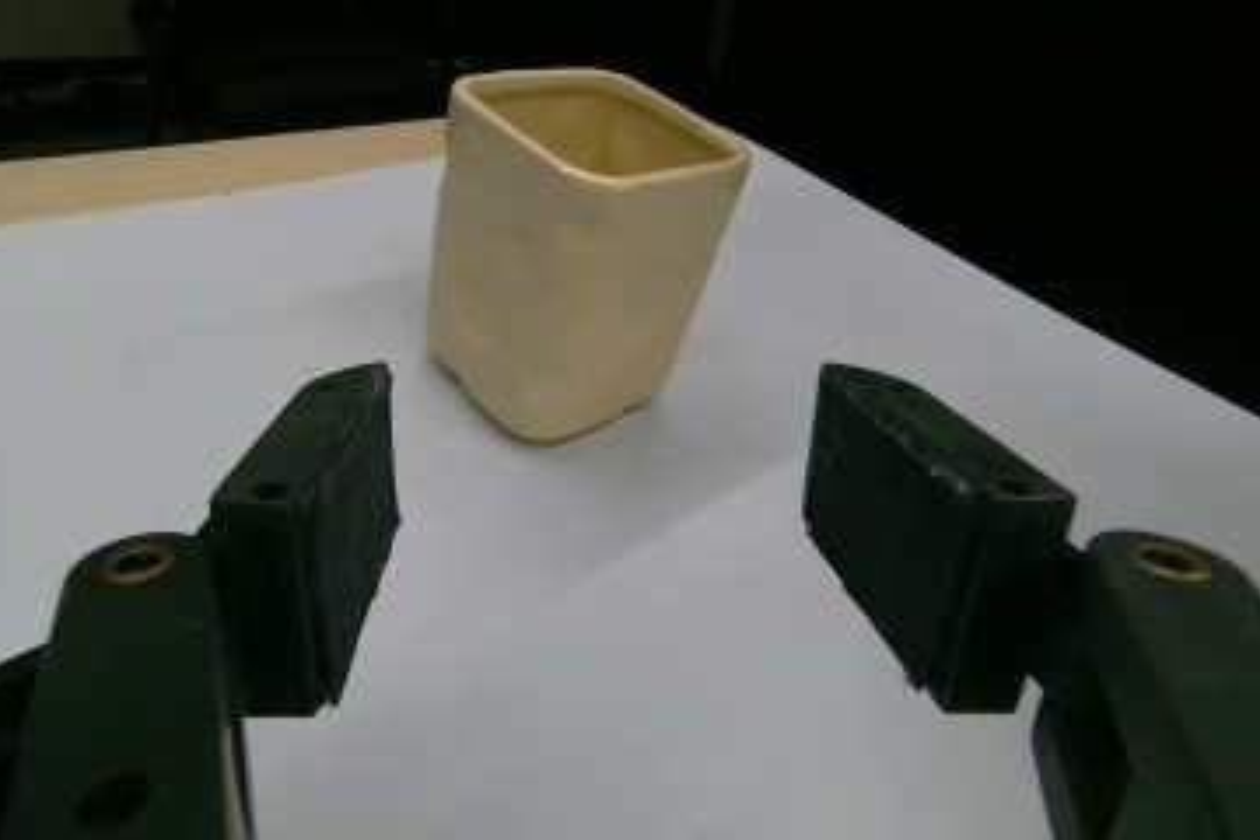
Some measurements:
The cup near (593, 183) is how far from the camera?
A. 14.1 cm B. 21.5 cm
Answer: B
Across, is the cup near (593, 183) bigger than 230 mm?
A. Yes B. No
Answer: B
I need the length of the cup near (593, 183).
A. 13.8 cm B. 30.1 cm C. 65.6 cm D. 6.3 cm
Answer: A
